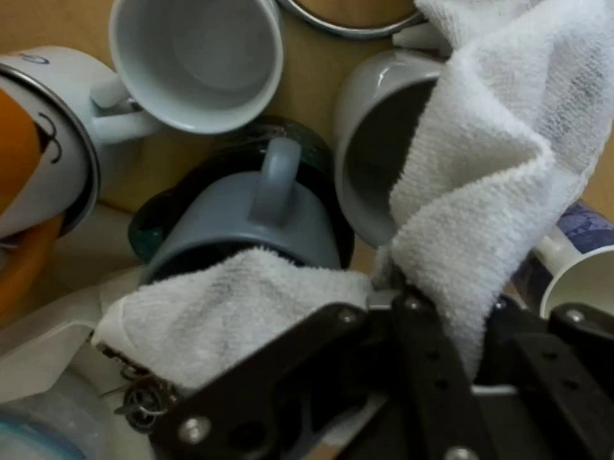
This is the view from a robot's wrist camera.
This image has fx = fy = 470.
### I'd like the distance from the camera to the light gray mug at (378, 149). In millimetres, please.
317 mm

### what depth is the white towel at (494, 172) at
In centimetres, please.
13.1 cm

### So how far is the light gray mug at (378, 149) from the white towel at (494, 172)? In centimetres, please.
19.0 cm

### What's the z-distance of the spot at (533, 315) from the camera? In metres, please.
0.124 m

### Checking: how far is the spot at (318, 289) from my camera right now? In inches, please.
6.1 in

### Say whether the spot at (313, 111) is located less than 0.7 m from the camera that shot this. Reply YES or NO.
YES

